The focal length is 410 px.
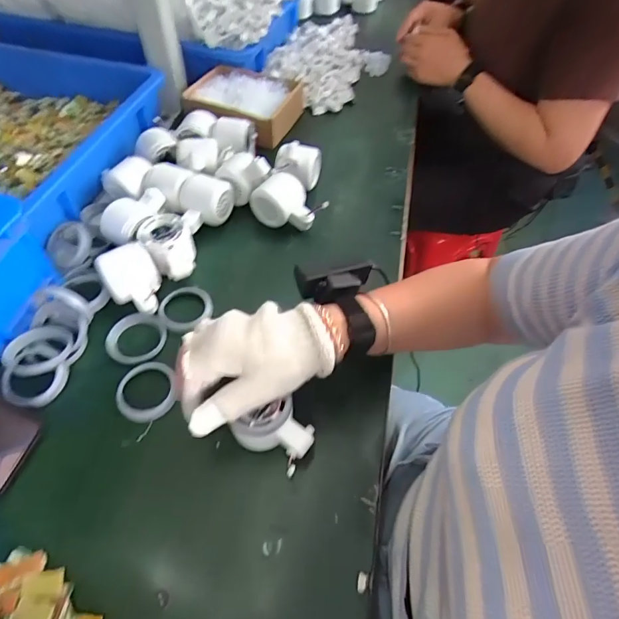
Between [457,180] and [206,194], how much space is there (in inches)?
23.38

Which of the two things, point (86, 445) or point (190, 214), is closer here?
point (86, 445)

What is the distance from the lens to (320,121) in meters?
0.756

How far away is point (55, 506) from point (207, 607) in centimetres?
15.3

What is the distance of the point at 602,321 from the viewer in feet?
0.807

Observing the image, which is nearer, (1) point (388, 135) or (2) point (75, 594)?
(2) point (75, 594)

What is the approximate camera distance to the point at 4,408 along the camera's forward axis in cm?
35.9

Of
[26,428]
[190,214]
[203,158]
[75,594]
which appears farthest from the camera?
[203,158]

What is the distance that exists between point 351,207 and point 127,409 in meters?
0.386

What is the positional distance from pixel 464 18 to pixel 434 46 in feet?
0.727

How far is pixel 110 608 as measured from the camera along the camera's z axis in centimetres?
30.5

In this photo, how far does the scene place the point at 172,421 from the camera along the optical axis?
1.317ft

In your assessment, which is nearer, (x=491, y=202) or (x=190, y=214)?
(x=190, y=214)

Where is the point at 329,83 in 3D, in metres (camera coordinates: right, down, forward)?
(0.040, -0.446, 0.802)

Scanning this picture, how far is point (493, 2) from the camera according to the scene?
35.78 inches

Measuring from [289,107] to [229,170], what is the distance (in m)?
0.261

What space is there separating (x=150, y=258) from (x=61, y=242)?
14.1 centimetres

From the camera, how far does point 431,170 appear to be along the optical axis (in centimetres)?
84.6

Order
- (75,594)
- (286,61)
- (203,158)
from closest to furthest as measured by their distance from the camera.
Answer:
(75,594)
(203,158)
(286,61)

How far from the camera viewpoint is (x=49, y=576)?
31.2cm

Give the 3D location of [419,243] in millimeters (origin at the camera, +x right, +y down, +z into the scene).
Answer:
(299, -180, 1104)

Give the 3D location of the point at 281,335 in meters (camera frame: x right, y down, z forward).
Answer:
(-0.023, 0.021, 0.330)

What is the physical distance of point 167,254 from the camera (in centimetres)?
46.8
